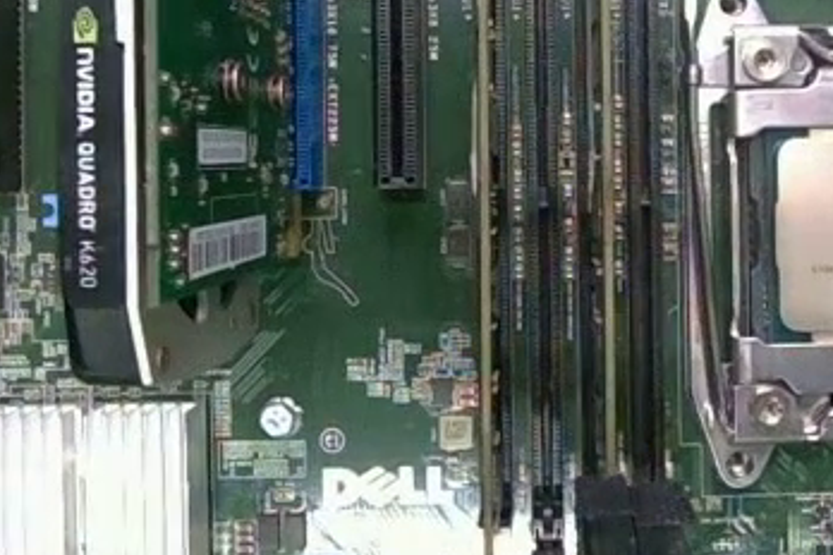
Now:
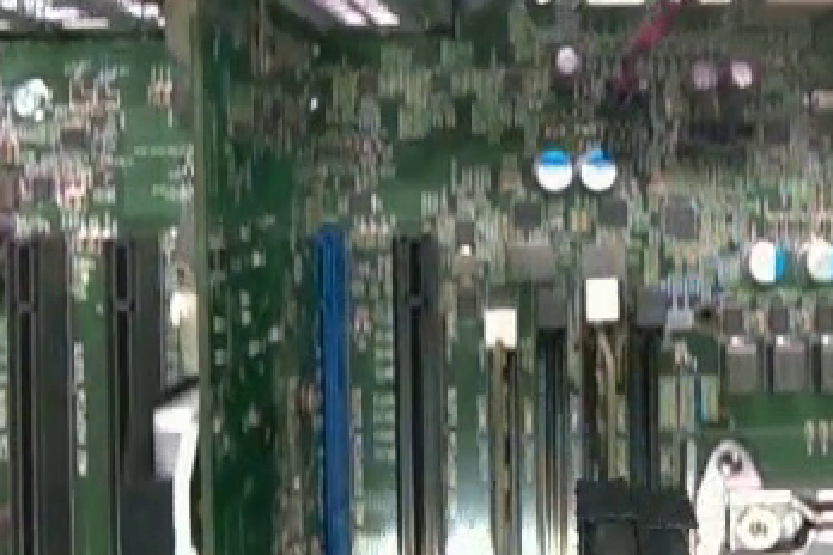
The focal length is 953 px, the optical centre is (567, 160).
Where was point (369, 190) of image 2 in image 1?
out of view
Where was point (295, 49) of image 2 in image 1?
out of view
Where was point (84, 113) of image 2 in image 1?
out of view
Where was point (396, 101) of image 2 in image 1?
out of view
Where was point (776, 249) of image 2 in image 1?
out of view
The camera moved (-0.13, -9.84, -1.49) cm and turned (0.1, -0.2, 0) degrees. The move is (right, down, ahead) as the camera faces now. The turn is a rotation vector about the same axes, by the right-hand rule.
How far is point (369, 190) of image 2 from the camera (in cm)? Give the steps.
Match in image 1: out of view, so can't triangulate
Estimated depth ≈ 20.8 cm
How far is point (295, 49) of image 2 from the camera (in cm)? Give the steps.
Match in image 1: out of view, so can't triangulate
Estimated depth ≈ 18.0 cm
